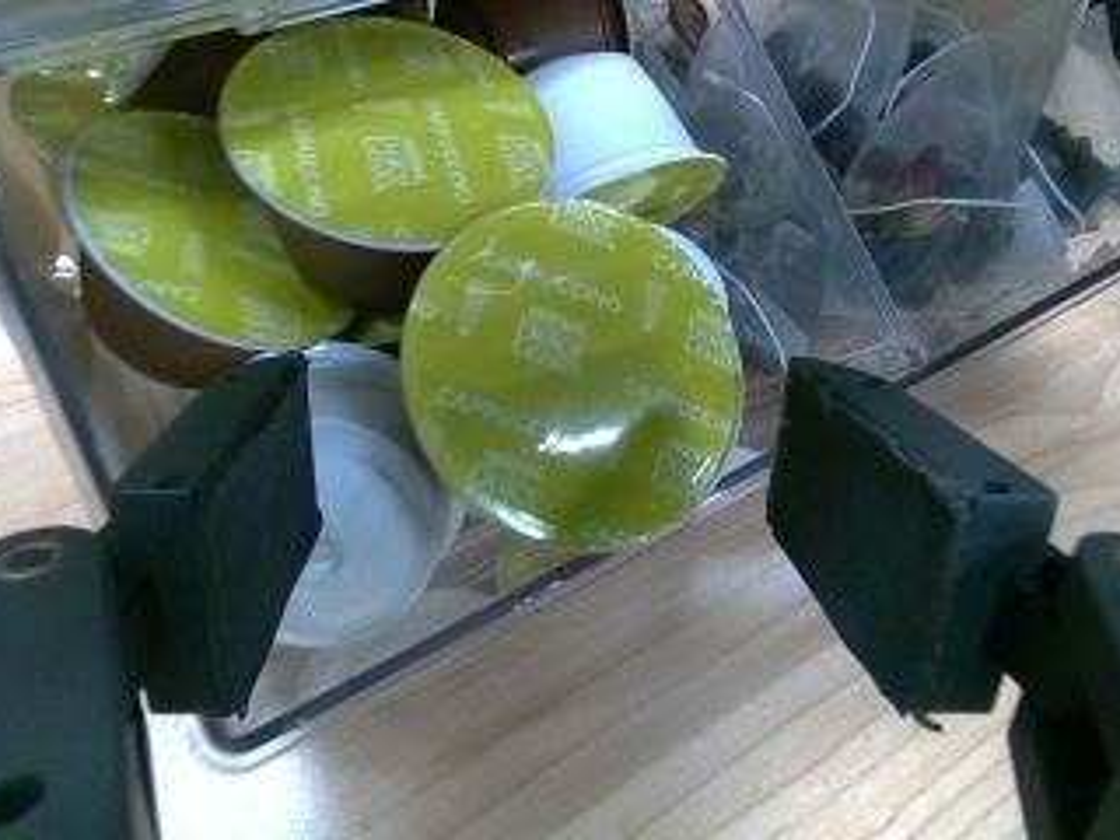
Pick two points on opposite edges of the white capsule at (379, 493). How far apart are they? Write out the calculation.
Physical size ≈ 4.7 cm
Edges: (363, 637), (395, 359)
Apparent size = √((395 − 363)² + (637 − 359)²) = 280 px
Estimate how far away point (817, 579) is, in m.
0.098
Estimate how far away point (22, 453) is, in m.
0.202
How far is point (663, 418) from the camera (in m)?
0.112
